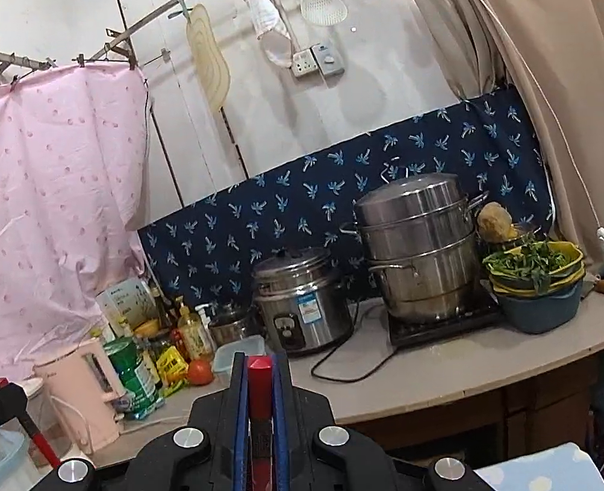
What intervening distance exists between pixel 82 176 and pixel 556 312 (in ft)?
4.491

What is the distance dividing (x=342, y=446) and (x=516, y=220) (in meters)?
1.129

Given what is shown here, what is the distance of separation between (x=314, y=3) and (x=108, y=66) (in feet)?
2.563

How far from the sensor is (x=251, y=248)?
1.274 meters

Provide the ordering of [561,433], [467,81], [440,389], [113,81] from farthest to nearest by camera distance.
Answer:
[113,81], [467,81], [561,433], [440,389]

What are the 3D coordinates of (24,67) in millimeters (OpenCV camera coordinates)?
(-964, -670, 951)

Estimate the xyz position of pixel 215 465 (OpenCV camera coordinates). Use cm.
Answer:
(-1.8, 4.7, 6.8)

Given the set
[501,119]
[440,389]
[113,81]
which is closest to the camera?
[440,389]

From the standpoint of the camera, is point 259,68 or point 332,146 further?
point 259,68

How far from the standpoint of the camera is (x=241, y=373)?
0.103m

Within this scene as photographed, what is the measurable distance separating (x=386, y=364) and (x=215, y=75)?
3.072 ft

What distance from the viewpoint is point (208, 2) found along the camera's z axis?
1.233 metres

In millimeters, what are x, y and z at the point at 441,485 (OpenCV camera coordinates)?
(30, 47, 60)

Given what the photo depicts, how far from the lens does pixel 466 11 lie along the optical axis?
0.932 metres

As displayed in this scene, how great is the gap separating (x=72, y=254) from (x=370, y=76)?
1.158 meters

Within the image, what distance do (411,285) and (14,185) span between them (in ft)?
3.600

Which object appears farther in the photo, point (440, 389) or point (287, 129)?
point (287, 129)

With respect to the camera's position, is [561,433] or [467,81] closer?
[561,433]

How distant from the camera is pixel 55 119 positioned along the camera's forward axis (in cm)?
98.6

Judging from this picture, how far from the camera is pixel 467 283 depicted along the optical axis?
823 mm

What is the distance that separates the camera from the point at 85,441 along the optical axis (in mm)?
656

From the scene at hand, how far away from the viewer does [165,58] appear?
1.297 metres

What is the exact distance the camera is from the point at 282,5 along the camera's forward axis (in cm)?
119.6
